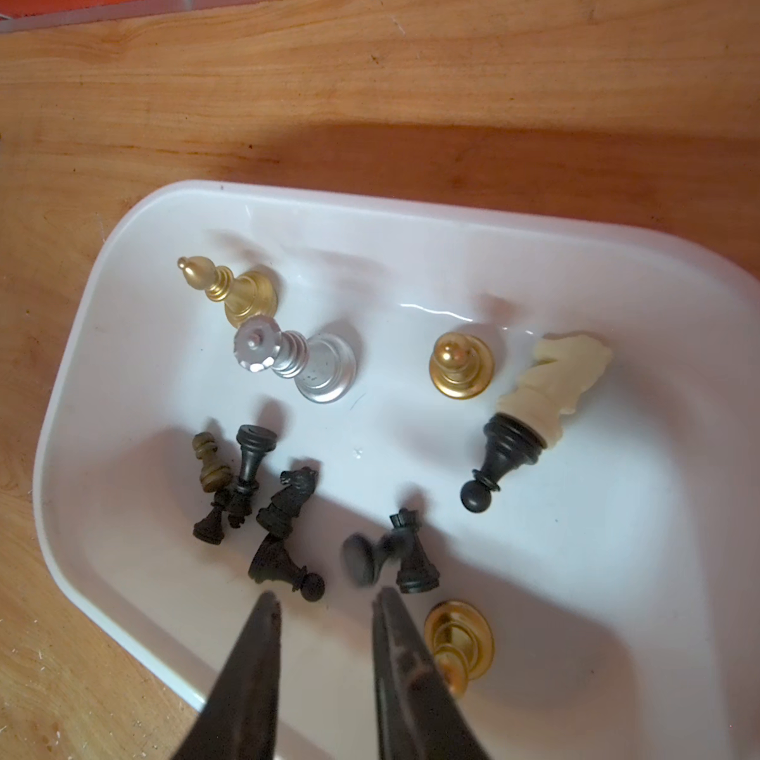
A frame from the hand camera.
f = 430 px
If the image were displayed upside down on a monitor, which of the big black pawn at (497, 460) or the gold bishop would a viewer see further down the screen?
=> The gold bishop
Which appears later when sweeping across the photo from left to right, the gold bishop or the big black pawn at (497, 460)?
=> The big black pawn
Suppose the image were accidentally flipped horizontally. Would the gold bishop then show up to the right or left of the gold pawn at (458, 365)?
=> Right
If the camera image were mistakenly flipped horizontally, would the cream knight appear to the right or left of the gripper?
=> Left
Which direction, right or left, would the gold pawn at (458, 365) travel in this view if relocated farther from the gripper on the same side?
=> Right
